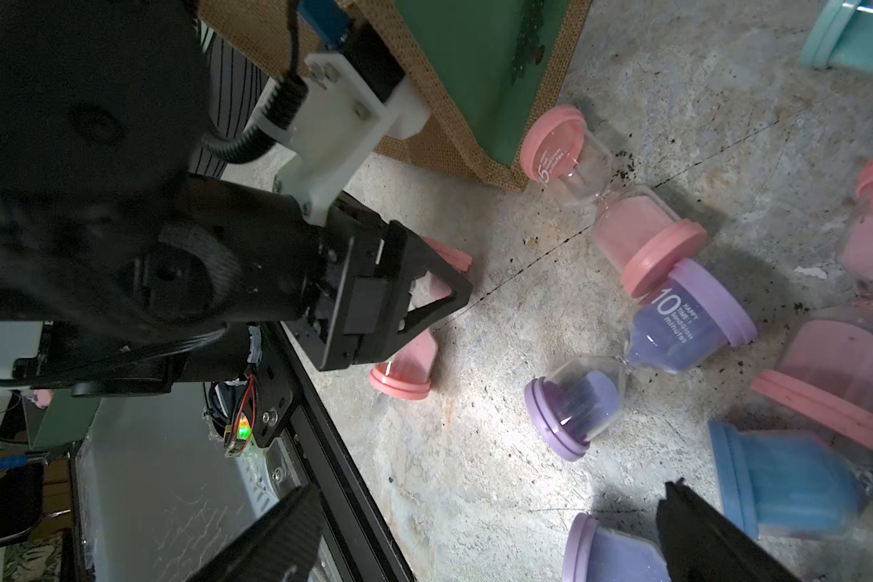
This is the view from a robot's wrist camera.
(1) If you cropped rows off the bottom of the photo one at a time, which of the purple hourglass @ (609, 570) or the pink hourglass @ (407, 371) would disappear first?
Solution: the purple hourglass
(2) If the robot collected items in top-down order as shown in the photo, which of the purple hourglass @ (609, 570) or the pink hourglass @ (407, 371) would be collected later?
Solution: the purple hourglass
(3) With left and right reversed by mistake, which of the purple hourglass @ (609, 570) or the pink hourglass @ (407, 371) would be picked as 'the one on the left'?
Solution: the purple hourglass
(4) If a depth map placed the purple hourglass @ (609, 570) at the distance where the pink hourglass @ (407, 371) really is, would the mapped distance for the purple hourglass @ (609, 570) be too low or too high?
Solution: too high
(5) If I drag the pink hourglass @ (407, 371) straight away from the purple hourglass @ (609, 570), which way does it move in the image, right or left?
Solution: left
